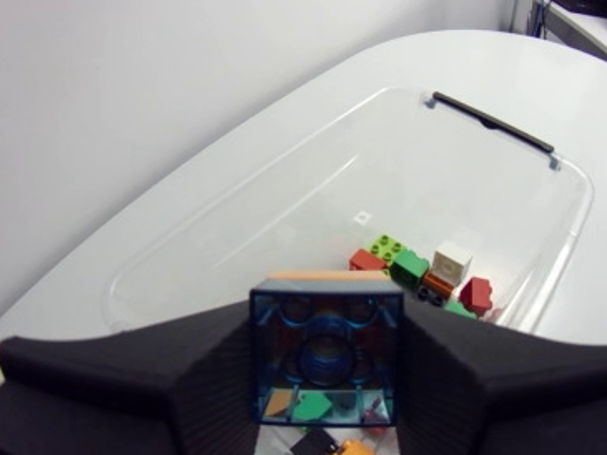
How far back from the lens is the spot at (208, 225), in cm? Answer: approximately 22.6 cm
quick q: the spot at (190, 304) under 18 cm from the cam? Answer: no
What's the distance to the spot at (280, 136) from the camera position, in cm? Answer: approximately 54.8 cm
Estimate depth: the spot at (85, 145). (in cm) Answer: approximately 41.3 cm
What's the distance to the spot at (182, 366) from the camera position, in cm? Answer: approximately 4.9 cm
What's the distance to the spot at (102, 4) from the camera position, in cm? Answer: approximately 32.9 cm
